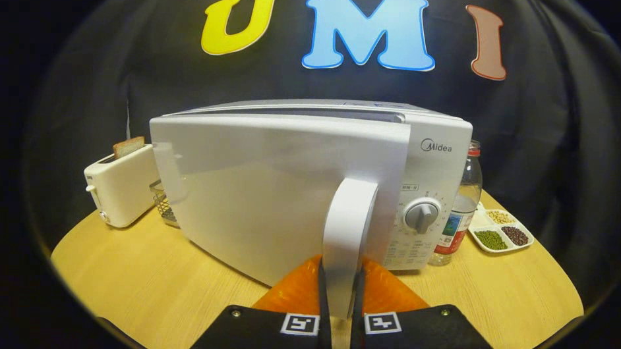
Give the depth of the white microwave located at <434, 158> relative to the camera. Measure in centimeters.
16.5 cm
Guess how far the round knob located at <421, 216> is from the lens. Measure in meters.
0.187 m
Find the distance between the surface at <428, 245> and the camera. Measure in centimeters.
21.3 cm
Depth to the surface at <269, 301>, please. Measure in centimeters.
8.5 cm
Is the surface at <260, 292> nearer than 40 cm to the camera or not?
Yep
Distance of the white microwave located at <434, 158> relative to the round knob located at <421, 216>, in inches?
2.7 in
